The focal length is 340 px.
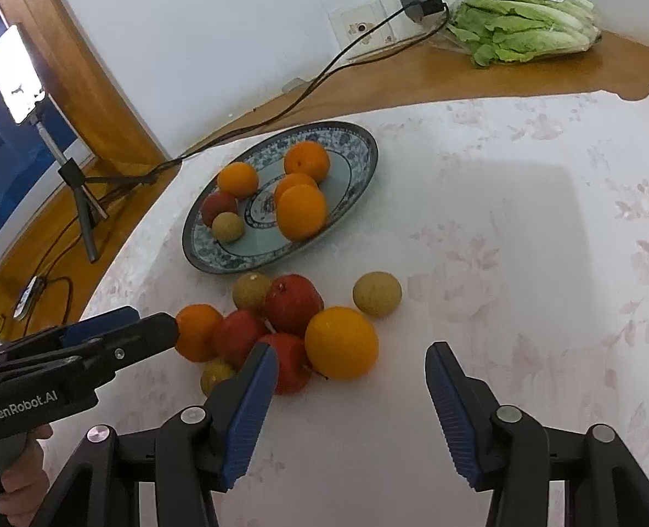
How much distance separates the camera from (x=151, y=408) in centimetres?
19.5

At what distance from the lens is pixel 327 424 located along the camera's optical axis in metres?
0.149

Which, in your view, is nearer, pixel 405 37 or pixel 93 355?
pixel 93 355

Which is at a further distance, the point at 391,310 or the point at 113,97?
the point at 113,97

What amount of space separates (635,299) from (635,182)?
9.0cm

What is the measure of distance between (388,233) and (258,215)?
0.115 m

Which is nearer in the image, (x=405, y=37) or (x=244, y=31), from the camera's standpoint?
(x=244, y=31)

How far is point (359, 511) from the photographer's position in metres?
0.116

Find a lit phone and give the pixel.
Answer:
[15,72]

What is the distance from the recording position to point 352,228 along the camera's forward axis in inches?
8.81

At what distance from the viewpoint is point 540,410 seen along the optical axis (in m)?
0.111

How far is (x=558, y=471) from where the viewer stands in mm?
56

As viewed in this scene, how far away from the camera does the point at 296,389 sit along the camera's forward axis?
15.3 centimetres

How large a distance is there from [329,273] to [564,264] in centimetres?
13.6

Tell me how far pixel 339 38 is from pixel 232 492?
558 mm

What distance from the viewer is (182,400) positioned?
0.190 metres

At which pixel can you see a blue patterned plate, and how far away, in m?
(353, 168), 0.254 m

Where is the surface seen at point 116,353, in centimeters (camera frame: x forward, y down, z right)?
(13.0, 4.1, -9.7)

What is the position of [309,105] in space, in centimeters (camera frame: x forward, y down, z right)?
(40.8, -20.6, -2.2)
